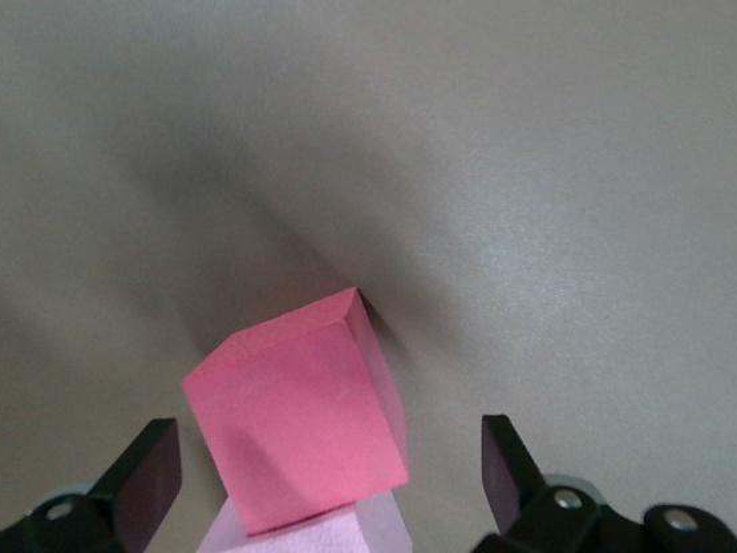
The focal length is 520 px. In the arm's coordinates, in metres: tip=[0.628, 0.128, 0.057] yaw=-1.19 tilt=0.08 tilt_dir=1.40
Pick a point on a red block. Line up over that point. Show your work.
Red block: at (299, 427)
Spot straight below the gripper: (331, 423)
Offset right in the image ≈ -0.010 m
Offset up in the image ≈ 0.000 m
Image right, in the arm's axes = (cos(yaw), sin(yaw)) = (cos(-1.19), sin(-1.19)) = (0.372, -0.928)
Image up, in the arm's axes = (-sin(yaw), cos(yaw)) = (0.928, 0.372)
Move = offset right × image right + offset up × image up = -0.010 × (0.372, -0.928) + 0.000 × (0.928, 0.372) = (-0.004, 0.009) m
Target = tip + move = (0.628, 0.128) + (-0.004, 0.009) = (0.624, 0.137) m
Length of the move = √((-0.004)² + 0.009²) = 0.010 m
Lined up to begin with (within 0.02 m)? 0.010 < 0.02, so yes
